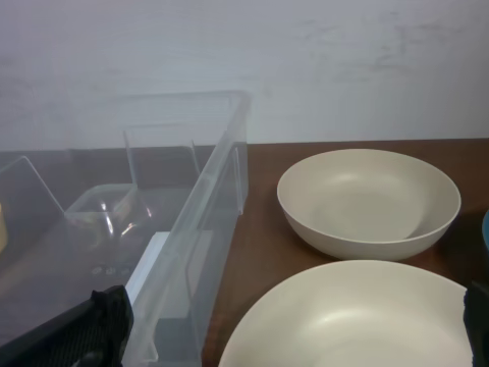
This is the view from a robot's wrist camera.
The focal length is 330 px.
**Question:** Would the white bowl seen at column 370, row 202 get closer to the centre if the camera's view shifted left?
(A) no
(B) yes
**Answer:** (A)

**Question:** Compared with panning right, does panning the camera left carry less or more chance of the white bowl seen at column 370, row 202 blocking the middle of the view?
(A) more
(B) less
**Answer:** (B)

